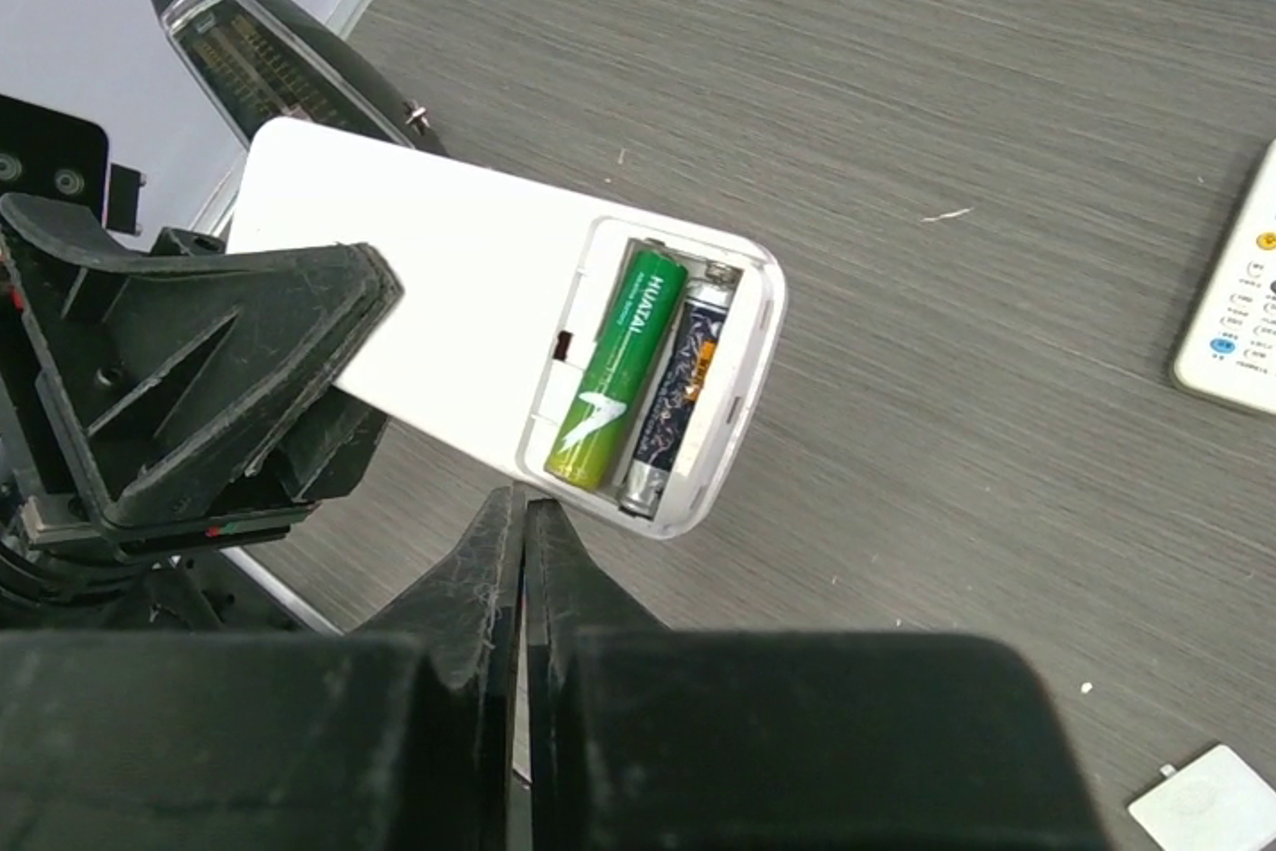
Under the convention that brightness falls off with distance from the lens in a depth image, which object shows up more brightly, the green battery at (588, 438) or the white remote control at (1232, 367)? the green battery
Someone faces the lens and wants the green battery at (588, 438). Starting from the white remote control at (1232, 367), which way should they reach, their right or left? right
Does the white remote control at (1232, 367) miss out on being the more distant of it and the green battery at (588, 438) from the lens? no
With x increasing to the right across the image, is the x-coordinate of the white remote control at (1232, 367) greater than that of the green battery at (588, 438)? yes
